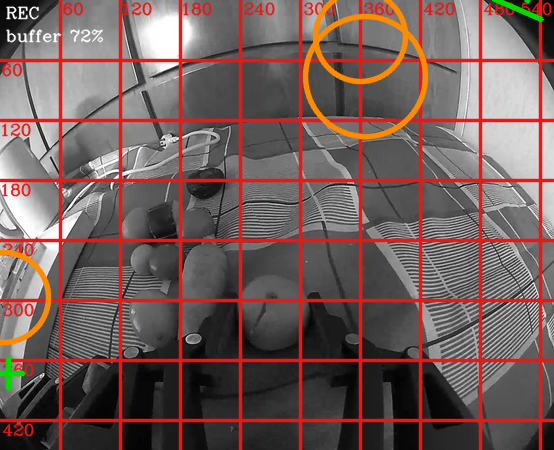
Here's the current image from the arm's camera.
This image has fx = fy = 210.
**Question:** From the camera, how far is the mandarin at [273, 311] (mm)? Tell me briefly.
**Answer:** 95 mm or so.

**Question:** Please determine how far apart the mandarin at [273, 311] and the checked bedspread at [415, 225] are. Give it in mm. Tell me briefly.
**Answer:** Close to 144 mm.

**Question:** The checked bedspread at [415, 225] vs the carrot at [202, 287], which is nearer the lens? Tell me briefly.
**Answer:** That's the carrot.

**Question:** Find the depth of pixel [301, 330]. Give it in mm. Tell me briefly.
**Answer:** 98 mm.

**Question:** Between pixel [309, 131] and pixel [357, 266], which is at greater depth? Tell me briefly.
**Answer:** It's pixel [309, 131].

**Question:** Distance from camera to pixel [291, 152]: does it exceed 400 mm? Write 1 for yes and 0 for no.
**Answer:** 0

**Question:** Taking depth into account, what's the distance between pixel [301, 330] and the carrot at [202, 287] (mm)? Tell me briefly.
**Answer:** Best guess: 60 mm.

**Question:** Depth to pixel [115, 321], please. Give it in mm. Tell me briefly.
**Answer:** 126 mm, roughly.

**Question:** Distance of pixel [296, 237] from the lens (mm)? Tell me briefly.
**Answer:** Depth: 161 mm.

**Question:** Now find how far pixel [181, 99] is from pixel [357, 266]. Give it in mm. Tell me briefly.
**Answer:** It's about 425 mm.

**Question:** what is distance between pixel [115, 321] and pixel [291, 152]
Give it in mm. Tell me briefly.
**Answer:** It comes to 270 mm.

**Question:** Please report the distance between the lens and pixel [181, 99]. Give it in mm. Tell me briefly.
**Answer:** About 327 mm.

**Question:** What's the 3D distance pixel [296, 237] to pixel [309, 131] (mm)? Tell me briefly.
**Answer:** I get 231 mm.

